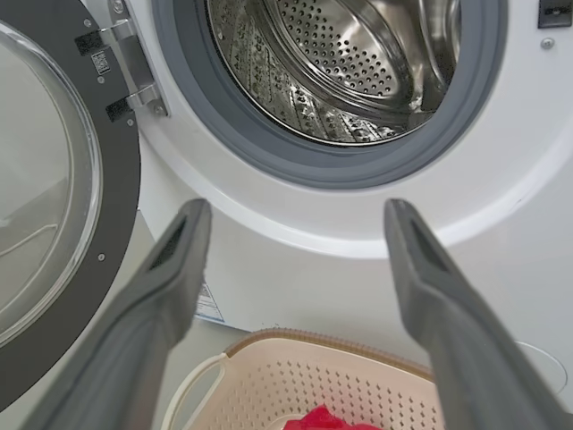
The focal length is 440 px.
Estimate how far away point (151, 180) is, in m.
0.602
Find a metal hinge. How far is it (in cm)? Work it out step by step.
Position in the image: (119, 37)
Edge pixels: (108, 3), (147, 108)
Apparent size = √((147 - 108)² + (108 - 3)²) = 112 px
Real size ≈ 12.0 cm
Depth = focal length × real size / apparent size = 440 × 12.0 / 112 = 47.1 cm
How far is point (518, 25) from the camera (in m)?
0.329
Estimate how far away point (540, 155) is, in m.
0.369
